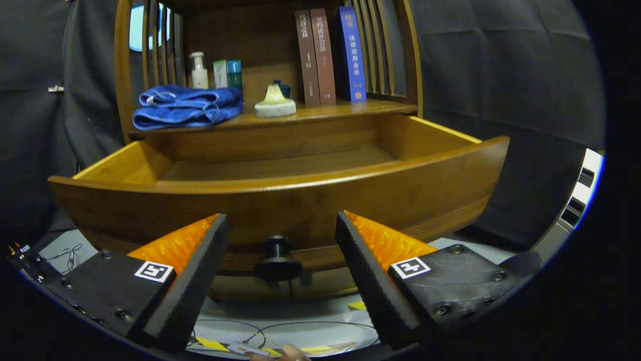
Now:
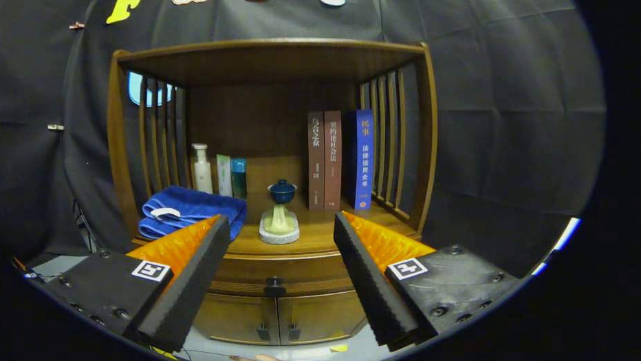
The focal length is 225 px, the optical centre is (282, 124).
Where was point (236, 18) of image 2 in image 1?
out of view
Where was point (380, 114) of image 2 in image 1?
[363, 17]
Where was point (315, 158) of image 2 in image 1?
[305, 48]
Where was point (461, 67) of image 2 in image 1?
out of view
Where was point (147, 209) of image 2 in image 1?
[143, 97]
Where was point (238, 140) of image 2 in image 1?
[234, 52]
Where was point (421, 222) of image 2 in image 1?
[417, 90]
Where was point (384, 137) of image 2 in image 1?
[370, 36]
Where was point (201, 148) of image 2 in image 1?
[198, 55]
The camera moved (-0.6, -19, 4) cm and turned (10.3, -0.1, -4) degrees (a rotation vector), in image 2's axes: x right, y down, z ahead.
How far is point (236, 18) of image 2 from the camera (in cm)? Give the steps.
Same point in image 1: out of view, so can't triangulate
Estimated depth ~ 92.5 cm
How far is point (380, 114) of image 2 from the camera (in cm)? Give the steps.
Same point in image 1: (363, 17)
Lens distortion: too large to triangulate
Estimated depth ~ 51.9 cm
